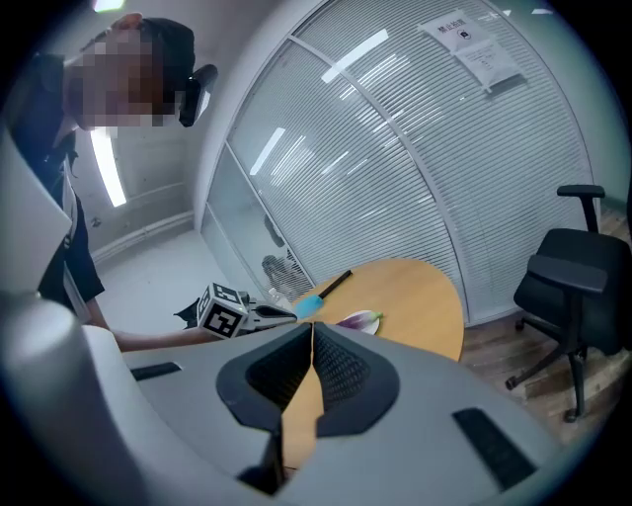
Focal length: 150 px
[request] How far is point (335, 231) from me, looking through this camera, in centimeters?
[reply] 100.5 cm
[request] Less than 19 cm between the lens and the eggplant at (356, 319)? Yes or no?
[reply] no
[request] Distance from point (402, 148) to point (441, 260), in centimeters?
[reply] 63.3 cm
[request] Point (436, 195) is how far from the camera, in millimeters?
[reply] 589 mm
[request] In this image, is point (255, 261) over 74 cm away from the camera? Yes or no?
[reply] yes
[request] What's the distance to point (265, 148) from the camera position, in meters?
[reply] 1.004 m
